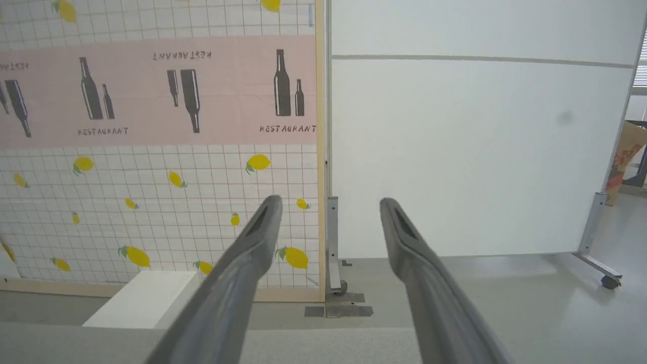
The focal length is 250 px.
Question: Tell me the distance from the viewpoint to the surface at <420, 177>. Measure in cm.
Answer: Estimated at 96.7 cm.

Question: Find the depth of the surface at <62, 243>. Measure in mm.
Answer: Close to 889 mm.

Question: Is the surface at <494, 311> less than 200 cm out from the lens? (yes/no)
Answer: yes

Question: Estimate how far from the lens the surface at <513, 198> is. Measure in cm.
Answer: Depth: 98.5 cm.

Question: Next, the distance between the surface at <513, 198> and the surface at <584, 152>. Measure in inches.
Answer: Around 12.2 in, point to point.

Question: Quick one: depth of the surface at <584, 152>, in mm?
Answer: Depth: 926 mm.

